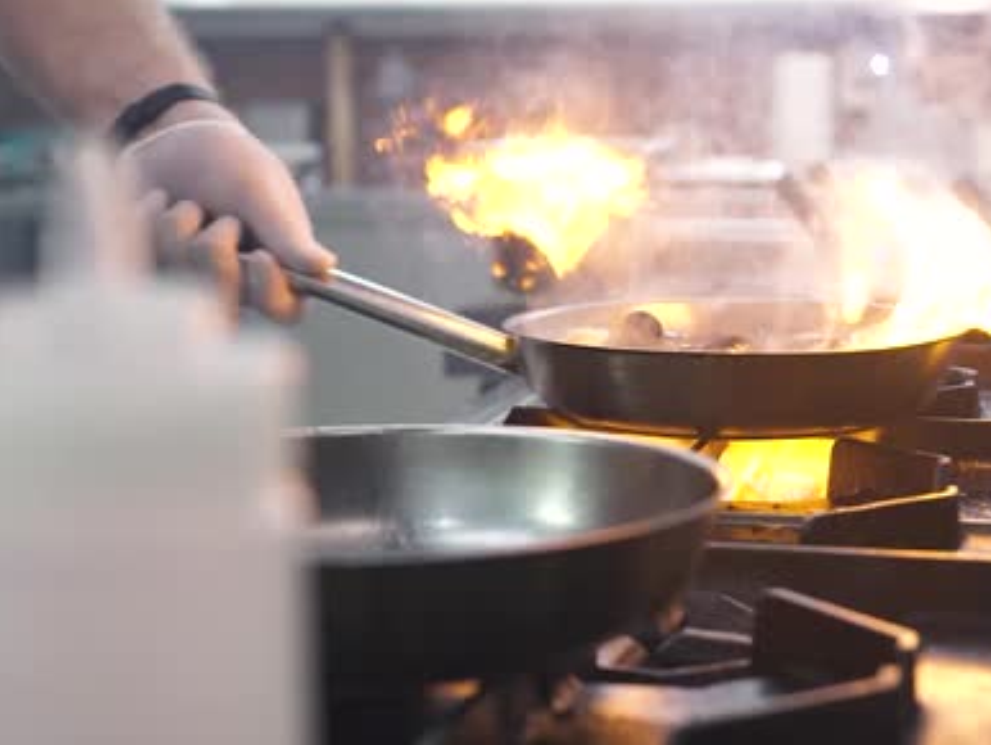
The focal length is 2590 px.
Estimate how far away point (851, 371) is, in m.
1.40
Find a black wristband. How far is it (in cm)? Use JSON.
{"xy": [155, 109], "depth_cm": 171.7}
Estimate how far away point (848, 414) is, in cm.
141.5
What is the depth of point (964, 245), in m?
1.71
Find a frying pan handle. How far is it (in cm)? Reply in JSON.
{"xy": [412, 317], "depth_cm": 146.6}
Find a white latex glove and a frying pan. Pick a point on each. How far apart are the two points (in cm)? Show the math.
White latex glove: at (227, 206), depth ≈ 156.6 cm
Frying pan: at (671, 373), depth ≈ 139.1 cm
Gap in the image plane ≈ 28.6 cm
Depth gap = 156.6 - 139.1 = 17.5 cm
Distance = √(gap in the image plane² + depth gap²) = √(28.6² + 17.5²) = 33.5 cm
